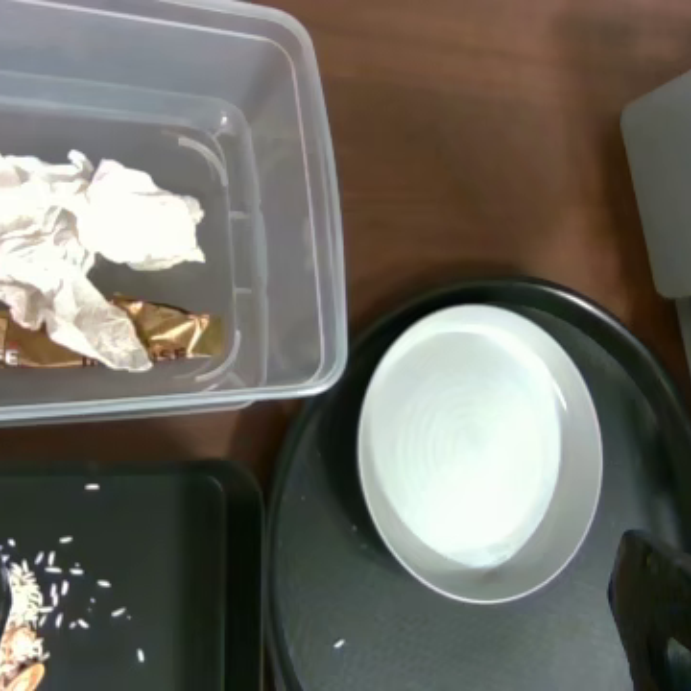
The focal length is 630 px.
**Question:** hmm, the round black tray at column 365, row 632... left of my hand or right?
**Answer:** Right, that's it.

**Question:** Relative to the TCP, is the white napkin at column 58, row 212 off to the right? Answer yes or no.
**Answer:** No

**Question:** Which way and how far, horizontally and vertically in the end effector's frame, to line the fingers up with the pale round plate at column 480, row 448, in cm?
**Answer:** Move the gripper 11.1 cm to the right and 17.1 cm down.

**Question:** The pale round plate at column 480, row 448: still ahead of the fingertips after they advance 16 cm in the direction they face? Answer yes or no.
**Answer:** Yes

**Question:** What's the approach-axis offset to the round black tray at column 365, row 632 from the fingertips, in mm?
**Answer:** 185 mm forward.

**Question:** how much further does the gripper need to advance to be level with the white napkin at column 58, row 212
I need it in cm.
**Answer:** Still 23.8 cm.

